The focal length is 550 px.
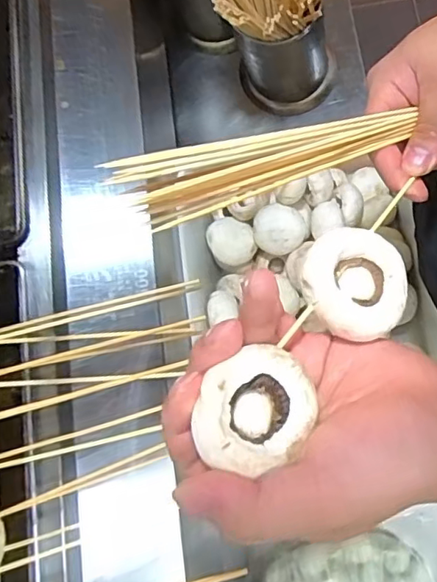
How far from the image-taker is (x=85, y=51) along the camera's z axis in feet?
1.589

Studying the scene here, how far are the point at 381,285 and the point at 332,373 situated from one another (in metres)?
0.049

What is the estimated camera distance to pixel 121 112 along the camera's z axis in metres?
0.487

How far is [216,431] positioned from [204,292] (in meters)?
0.340

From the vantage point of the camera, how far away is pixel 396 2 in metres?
1.297

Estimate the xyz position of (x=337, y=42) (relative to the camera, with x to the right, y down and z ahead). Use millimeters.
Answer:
(147, -311, 627)

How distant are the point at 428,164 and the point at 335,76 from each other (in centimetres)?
36.8

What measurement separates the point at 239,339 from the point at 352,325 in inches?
2.30

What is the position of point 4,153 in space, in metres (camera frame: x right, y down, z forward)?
(-0.245, -0.173, 0.709)

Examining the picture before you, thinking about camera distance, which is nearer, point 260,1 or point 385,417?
point 385,417

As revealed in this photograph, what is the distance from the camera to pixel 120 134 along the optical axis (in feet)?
1.602

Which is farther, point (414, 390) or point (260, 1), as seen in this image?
point (260, 1)

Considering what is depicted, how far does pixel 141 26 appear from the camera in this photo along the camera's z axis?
70.9cm

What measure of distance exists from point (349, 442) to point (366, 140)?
6.44 inches

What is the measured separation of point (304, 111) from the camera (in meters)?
0.627

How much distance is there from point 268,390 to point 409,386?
6.3 cm

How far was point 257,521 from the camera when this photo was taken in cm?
21.8

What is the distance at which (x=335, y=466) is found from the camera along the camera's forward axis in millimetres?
218

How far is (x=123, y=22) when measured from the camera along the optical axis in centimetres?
50.3

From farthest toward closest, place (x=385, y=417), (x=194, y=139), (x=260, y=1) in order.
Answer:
(x=194, y=139), (x=260, y=1), (x=385, y=417)

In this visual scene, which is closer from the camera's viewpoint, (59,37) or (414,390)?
(414,390)

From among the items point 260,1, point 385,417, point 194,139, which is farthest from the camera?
point 194,139

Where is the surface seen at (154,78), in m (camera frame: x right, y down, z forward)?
(-0.075, -0.265, 0.674)
